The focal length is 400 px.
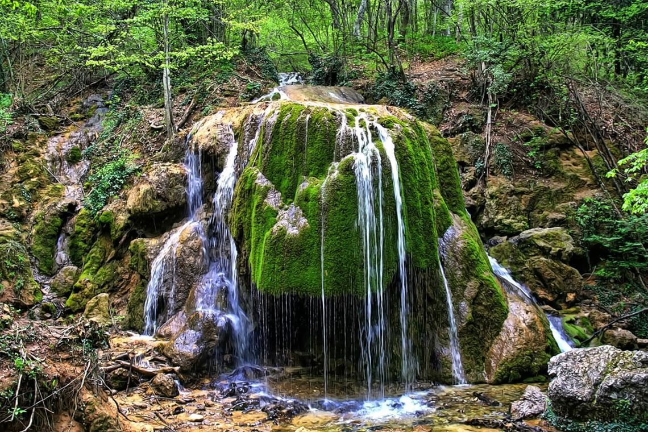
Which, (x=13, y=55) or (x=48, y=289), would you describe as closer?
(x=48, y=289)

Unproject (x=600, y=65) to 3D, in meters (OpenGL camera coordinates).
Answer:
(9.71, 5.30, -14.07)

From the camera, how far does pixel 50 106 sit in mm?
14445

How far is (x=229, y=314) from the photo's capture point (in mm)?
7848

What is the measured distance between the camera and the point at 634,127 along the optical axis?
11805mm

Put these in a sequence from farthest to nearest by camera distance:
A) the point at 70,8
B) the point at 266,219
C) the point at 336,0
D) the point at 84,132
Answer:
the point at 336,0 → the point at 84,132 → the point at 70,8 → the point at 266,219

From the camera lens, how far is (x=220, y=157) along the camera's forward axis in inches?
375

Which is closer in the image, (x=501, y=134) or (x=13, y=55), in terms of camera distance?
(x=501, y=134)

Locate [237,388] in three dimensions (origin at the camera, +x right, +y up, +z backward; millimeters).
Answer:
(-1383, -2771, -6438)

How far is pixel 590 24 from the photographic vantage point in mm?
14391

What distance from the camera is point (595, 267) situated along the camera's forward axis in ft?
31.3

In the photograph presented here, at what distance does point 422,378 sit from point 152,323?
5671mm

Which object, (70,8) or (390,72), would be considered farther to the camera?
(390,72)

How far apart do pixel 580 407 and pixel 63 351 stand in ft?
19.2

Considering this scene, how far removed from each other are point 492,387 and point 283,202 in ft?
15.1

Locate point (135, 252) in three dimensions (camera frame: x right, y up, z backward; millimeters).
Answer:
(-4463, -868, -9492)

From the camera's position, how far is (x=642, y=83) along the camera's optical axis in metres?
13.0

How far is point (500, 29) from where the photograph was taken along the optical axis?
542 inches

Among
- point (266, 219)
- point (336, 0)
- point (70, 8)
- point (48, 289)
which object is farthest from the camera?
point (336, 0)

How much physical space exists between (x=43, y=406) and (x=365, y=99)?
1299 centimetres

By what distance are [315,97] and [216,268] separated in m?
5.71

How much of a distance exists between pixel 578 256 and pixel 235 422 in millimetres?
8601

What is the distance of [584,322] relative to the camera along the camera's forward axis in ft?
27.2
